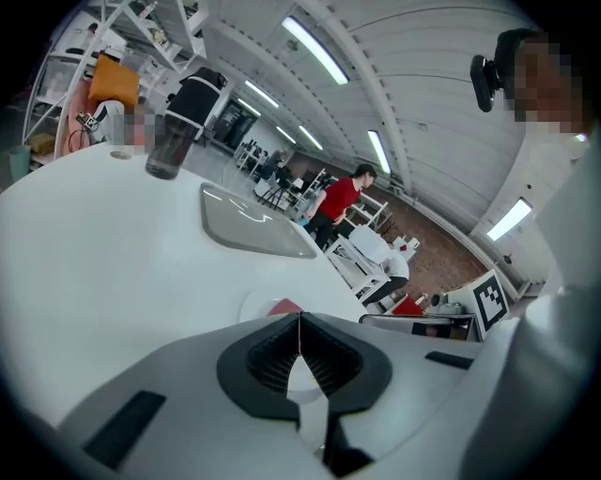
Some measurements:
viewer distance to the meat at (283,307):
0.19 m
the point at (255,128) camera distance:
4.80 m
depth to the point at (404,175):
2.77 m
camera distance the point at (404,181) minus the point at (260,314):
2.74 m
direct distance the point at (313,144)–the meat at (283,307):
6.59 m
